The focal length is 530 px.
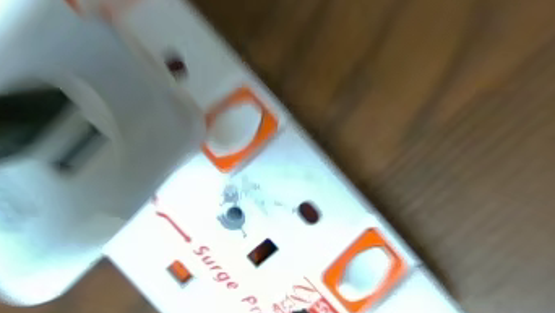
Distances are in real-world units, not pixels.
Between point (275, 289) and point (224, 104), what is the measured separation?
0.05 m

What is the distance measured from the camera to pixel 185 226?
14.8cm

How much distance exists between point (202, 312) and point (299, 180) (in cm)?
4.8

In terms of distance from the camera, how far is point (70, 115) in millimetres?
114

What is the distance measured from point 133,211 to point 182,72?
4.3 centimetres

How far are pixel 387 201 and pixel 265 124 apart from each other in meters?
0.05

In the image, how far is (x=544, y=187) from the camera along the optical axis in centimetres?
16.4

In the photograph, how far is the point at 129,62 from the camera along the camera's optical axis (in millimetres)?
118

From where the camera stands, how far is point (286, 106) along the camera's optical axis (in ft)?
0.55

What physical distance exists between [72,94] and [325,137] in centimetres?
8.1

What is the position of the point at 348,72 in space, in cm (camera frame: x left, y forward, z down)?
(-2.2, 16.5, -2.6)

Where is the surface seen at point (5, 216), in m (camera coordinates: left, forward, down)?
(0.062, 0.118, 0.014)

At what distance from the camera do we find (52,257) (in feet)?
0.39

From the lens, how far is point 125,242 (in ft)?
0.50

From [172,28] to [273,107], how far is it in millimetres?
36

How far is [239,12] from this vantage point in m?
0.17

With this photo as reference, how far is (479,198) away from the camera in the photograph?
0.545 ft

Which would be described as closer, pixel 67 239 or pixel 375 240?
pixel 67 239

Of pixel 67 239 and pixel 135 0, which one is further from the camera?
pixel 135 0

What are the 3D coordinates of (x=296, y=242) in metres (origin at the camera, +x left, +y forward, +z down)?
(-0.005, 0.146, 0.024)
